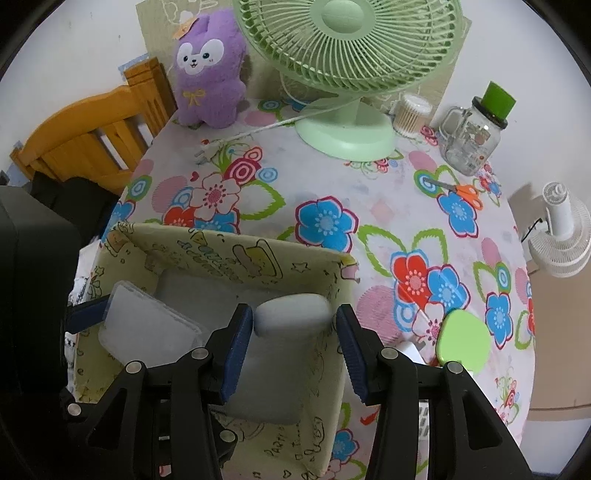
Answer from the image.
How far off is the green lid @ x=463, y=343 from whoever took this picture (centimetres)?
20 centimeters
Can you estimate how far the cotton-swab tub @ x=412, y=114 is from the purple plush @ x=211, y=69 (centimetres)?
34 centimeters
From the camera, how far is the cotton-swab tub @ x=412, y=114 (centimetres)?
30 centimeters
